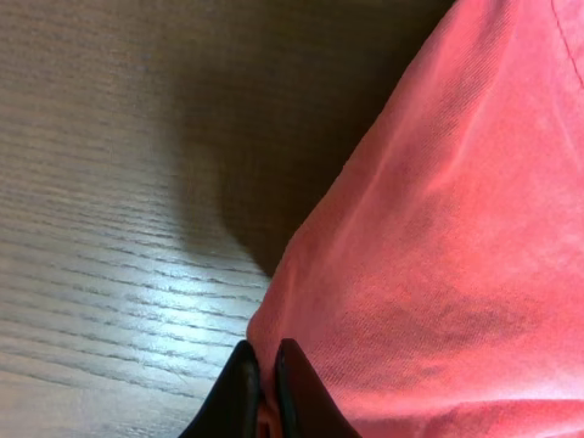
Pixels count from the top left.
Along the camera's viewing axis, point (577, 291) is 7 inches out.
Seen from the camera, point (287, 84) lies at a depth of 6 inches.
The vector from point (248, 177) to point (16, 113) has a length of 3 inches.
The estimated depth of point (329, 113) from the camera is 6 inches.
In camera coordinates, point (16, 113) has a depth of 5 inches.
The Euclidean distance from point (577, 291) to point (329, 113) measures 5 inches.
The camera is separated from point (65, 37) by 5 inches.
